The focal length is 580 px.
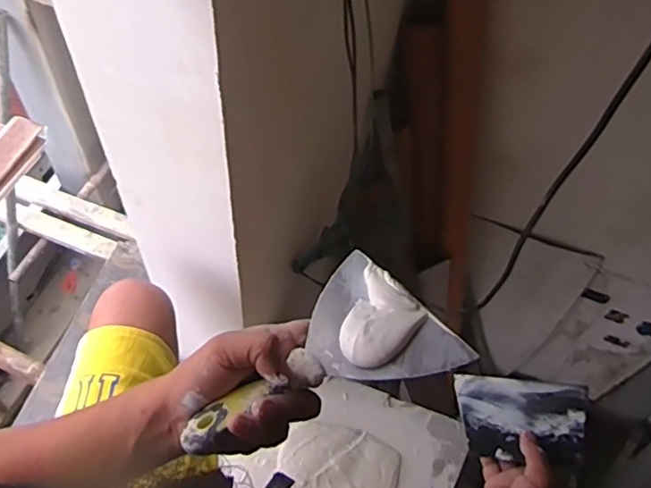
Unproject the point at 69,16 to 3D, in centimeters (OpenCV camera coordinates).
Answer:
(-25.2, -22.4, 55.9)

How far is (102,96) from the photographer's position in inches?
25.39

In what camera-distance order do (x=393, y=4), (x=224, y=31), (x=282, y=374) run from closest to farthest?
(x=282, y=374), (x=224, y=31), (x=393, y=4)

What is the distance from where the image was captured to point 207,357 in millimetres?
408

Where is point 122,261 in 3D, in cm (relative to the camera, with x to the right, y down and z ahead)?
(-49.9, 4.3, 140.0)

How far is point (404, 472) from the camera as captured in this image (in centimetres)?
108.1

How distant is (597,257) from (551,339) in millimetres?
578

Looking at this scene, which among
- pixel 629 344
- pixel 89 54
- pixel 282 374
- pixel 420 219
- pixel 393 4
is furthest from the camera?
pixel 629 344

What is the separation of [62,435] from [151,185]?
0.432m

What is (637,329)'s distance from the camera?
8.028 feet

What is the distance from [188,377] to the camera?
0.417 meters

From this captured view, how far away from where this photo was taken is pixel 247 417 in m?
0.394

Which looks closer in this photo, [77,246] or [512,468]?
[512,468]

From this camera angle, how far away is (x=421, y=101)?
1.635m

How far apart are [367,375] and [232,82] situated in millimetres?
612

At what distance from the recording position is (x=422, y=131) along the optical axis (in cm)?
171.3

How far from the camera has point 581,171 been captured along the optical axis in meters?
2.095

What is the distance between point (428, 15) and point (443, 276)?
0.989 metres

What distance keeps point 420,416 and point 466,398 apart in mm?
451

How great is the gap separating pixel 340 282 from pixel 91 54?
0.359m

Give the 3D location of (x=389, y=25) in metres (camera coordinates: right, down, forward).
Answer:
(0.165, -0.566, 1.512)

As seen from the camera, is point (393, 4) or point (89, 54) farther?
point (393, 4)
